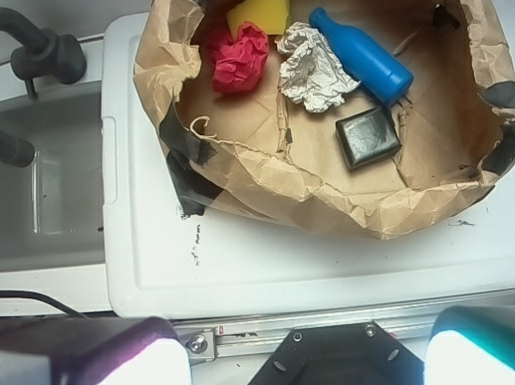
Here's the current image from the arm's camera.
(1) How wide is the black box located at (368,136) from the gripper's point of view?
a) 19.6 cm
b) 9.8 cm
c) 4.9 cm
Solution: c
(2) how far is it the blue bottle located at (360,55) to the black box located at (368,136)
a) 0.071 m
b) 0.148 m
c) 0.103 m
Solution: a
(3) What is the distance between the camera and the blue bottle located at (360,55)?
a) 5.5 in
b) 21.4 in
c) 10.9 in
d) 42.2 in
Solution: c
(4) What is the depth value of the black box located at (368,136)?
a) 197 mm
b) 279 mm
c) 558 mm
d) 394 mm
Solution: b
